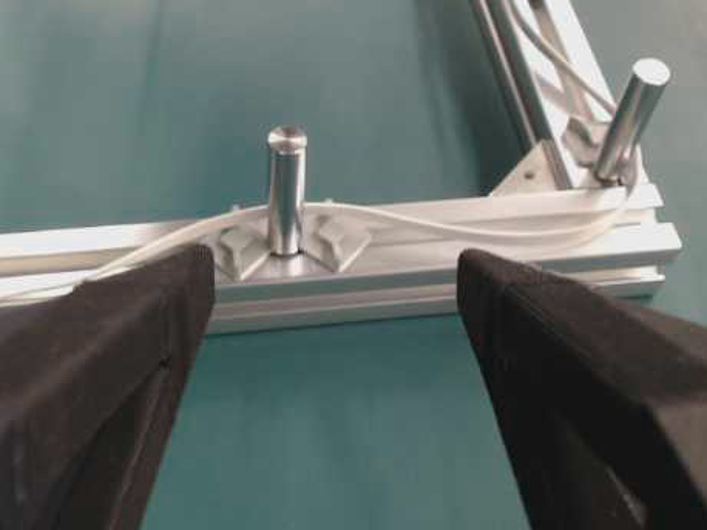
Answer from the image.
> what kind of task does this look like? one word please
routing
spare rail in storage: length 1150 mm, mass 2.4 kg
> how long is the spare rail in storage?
1150 mm
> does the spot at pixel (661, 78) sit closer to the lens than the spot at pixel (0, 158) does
Yes.
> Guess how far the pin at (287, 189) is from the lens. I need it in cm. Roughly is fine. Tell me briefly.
I'd estimate 31 cm.
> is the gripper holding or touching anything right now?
it doesn't look like it's holding anything, since the fingers are open with nothing between them.
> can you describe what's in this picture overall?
an aluminum profile frame with a corner joint sits on a dark teal surface, with two shiny metal pins standing up from it. a thin pale cable or band runs along the frame and past the pins. two dark gripper fingers reach in from the lower left and lower right.
